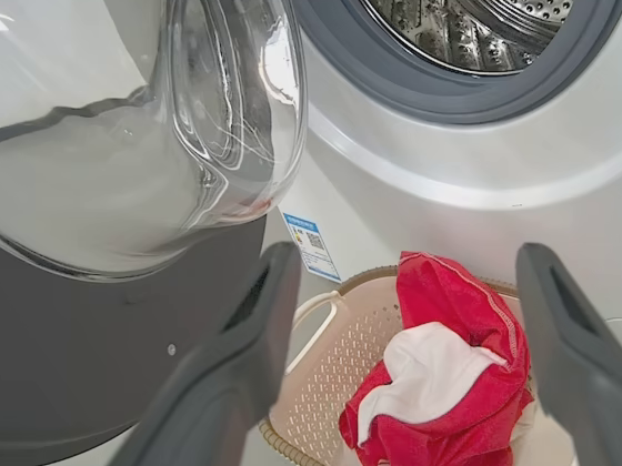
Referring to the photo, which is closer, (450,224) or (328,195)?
(450,224)

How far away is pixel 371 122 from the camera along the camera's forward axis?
52.8 cm

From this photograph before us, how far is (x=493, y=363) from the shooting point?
44.4 centimetres

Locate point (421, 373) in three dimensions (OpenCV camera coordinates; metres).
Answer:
(0.092, 0.115, 0.458)

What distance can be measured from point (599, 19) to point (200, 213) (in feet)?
0.91

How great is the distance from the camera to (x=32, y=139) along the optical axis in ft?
0.86

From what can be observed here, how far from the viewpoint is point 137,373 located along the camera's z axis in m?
0.35

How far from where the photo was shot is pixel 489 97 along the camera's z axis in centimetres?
40.9

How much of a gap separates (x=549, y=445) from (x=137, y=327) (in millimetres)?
378

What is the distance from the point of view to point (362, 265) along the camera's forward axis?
26.98 inches

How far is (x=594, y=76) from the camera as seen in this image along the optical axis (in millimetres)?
341

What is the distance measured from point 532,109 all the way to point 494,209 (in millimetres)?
100

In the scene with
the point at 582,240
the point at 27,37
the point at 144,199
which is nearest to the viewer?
the point at 27,37

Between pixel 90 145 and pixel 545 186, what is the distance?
0.33 meters

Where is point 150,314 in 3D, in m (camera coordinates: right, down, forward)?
(-0.095, 0.048, 0.355)

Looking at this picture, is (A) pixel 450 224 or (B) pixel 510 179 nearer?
(B) pixel 510 179

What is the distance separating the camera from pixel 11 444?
27.2cm

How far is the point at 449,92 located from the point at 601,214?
16.3cm

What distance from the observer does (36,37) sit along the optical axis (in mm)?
258

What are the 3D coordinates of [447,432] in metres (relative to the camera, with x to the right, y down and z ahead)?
(0.104, 0.151, 0.425)

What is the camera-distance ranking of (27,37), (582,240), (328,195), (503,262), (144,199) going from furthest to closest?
(328,195) > (503,262) > (582,240) > (144,199) > (27,37)

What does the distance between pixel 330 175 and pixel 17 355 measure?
382 millimetres

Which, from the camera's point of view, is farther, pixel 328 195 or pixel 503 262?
pixel 328 195
